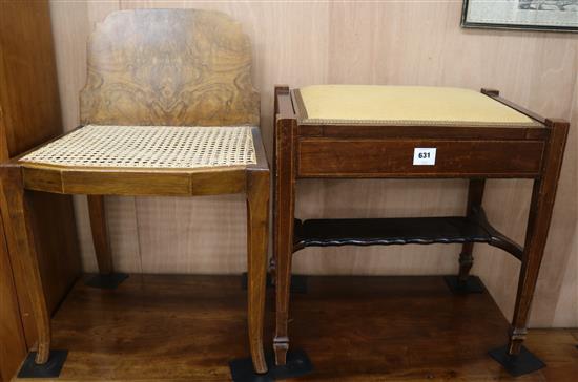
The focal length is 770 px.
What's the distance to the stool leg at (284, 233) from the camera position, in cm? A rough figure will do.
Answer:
144
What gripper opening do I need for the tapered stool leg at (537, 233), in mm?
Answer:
37
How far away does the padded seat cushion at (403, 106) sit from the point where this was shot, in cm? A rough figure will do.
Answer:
147
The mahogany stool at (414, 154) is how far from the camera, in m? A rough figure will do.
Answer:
1.41
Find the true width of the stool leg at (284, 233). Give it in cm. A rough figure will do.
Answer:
4
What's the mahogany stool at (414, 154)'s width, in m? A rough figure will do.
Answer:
0.52
